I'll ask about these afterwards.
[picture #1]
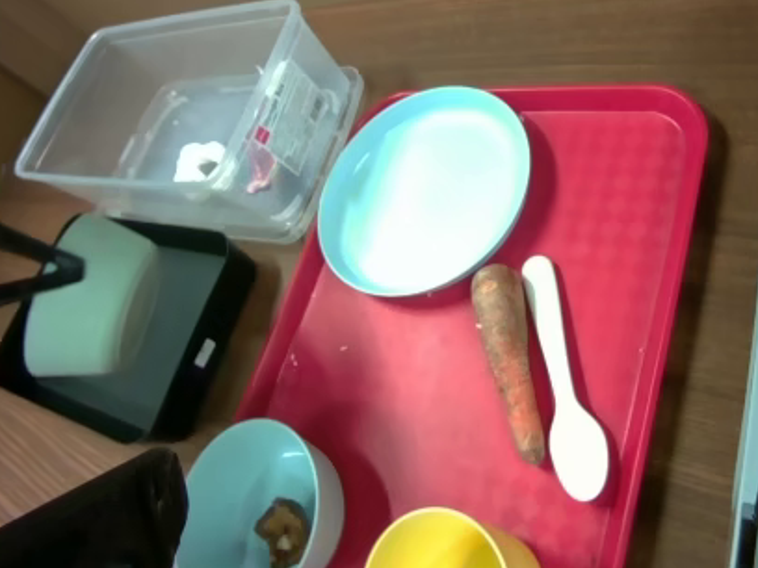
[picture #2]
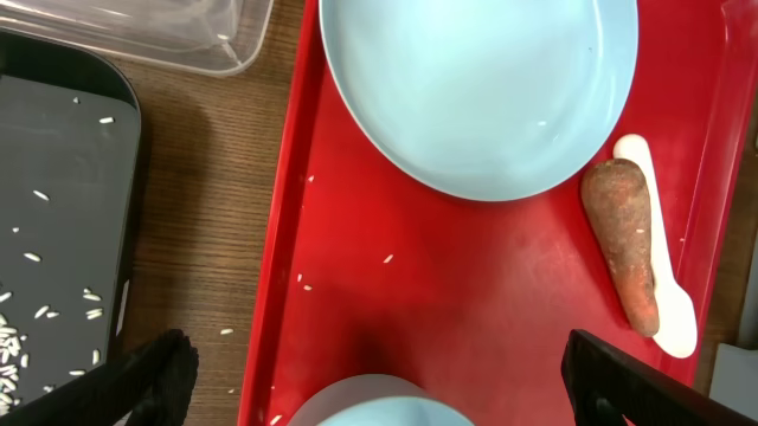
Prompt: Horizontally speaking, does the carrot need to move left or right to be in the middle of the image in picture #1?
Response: Left.

